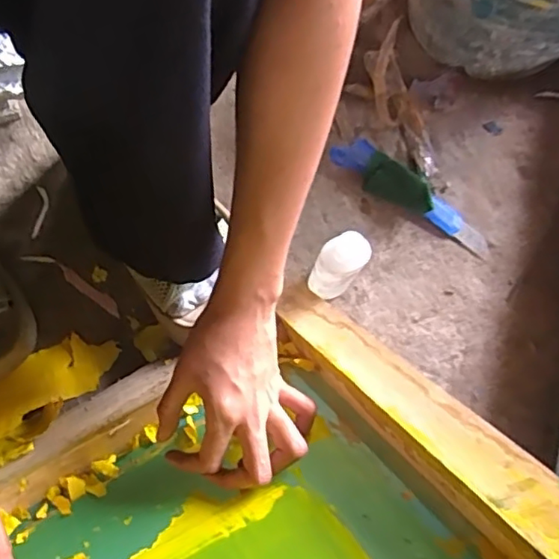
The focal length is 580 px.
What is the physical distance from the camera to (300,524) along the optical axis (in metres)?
0.368

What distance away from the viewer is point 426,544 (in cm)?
34.2

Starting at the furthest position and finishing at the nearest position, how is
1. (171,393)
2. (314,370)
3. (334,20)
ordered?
(314,370), (171,393), (334,20)

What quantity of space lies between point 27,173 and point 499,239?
0.445 m

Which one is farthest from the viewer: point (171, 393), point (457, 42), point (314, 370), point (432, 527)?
point (457, 42)

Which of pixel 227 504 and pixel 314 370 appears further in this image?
pixel 314 370

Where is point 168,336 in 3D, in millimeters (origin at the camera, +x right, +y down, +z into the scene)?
(-98, 48, 488)

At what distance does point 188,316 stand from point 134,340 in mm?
69

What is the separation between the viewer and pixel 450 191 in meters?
0.578

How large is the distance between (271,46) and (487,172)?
351 mm

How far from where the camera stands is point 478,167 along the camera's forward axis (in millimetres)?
592

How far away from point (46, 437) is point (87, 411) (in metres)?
0.038

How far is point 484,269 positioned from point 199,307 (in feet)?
0.857

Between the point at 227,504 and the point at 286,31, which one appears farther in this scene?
the point at 227,504

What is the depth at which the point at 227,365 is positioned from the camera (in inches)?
14.97

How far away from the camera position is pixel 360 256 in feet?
1.509

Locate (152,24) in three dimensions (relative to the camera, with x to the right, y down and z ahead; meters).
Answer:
(-0.053, -0.103, 0.231)

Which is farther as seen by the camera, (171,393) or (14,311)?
(14,311)

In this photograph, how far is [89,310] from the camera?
50.8cm

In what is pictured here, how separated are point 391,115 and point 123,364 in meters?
0.349

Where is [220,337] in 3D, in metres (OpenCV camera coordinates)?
(-0.042, 0.038, 0.382)

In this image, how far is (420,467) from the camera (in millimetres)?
372

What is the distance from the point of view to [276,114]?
0.318 metres
